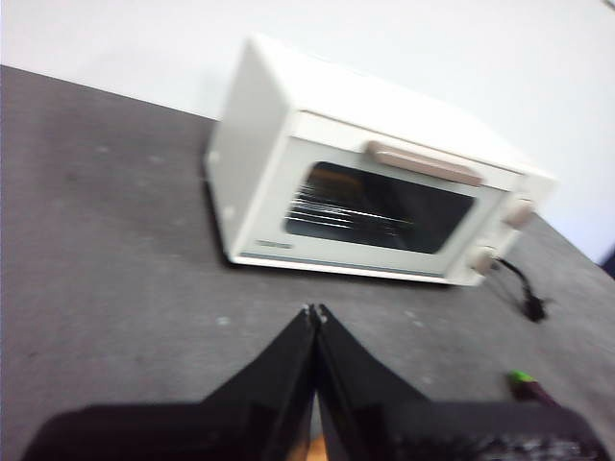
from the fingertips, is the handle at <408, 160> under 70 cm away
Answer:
Yes
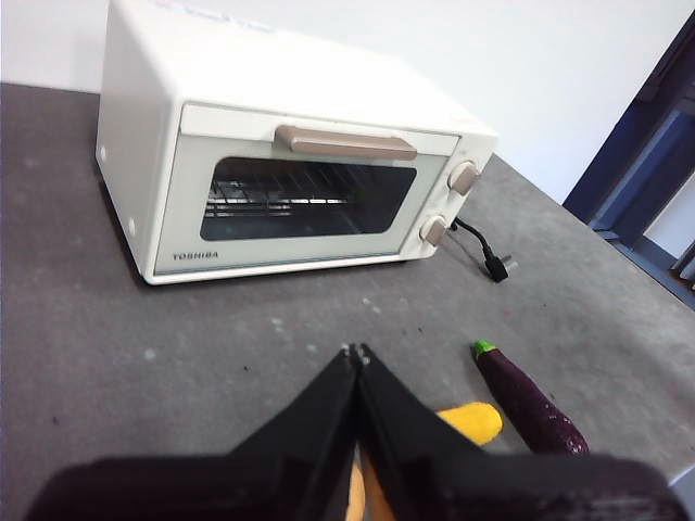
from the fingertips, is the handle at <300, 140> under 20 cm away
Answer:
No
